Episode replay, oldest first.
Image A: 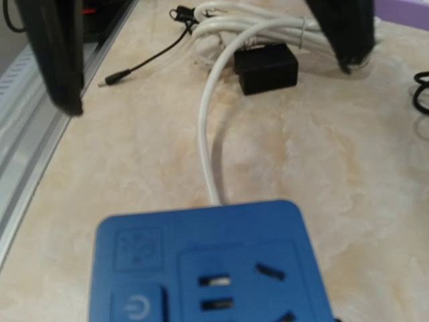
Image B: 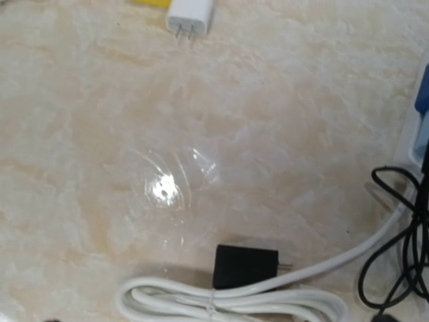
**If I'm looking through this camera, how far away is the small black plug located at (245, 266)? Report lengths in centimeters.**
25.8 centimetres

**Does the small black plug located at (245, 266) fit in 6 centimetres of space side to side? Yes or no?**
yes

